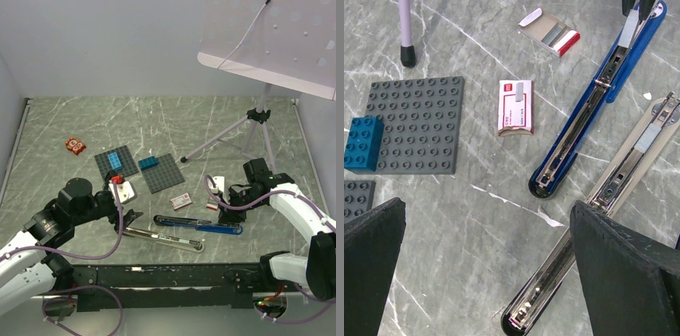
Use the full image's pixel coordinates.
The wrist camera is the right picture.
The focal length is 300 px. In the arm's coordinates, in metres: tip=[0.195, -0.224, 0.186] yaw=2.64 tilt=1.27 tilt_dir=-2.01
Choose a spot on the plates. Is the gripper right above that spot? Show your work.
Plates: at (416, 126)
Going straight down, the gripper lands at: (524, 248)
Gap right in the picture ≈ -0.127 m
Gap up in the picture ≈ 0.145 m
Picture right, in the arm's axes = (cos(yaw), sin(yaw)) = (cos(2.64), sin(2.64)) = (-0.877, 0.481)
Picture up, in the arm's axes = (-sin(yaw), cos(yaw)) = (-0.481, -0.877)
Move = gap right · picture right + gap up · picture up = -0.127 · (-0.877, 0.481) + 0.145 · (-0.481, -0.877) = (0.042, -0.188) m
Target = tip + move = (0.195, -0.224) + (0.042, -0.188) = (0.237, -0.412) m
Distance to move = √(0.042² + (-0.188)²) = 0.193 m
Lined up (within 0.02 m)? 0.193 ≥ 0.02, so no
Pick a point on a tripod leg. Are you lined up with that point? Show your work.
Tripod leg: at (407, 35)
Going straight down, the gripper lands at: (524, 248)
Gap right in the picture ≈ -0.140 m
Gap up in the picture ≈ 0.259 m
Picture right, in the arm's axes = (cos(yaw), sin(yaw)) = (cos(2.64), sin(2.64)) = (-0.877, 0.481)
Picture up, in the arm's axes = (-sin(yaw), cos(yaw)) = (-0.481, -0.877)
Move = gap right · picture right + gap up · picture up = -0.140 · (-0.877, 0.481) + 0.259 · (-0.481, -0.877) = (-0.002, -0.294) m
Target = tip + move = (0.195, -0.224) + (-0.002, -0.294) = (0.193, -0.518) m
Distance to move = √((-0.002)² + (-0.294)²) = 0.294 m
Lined up (within 0.02 m)? 0.294 ≥ 0.02, so no
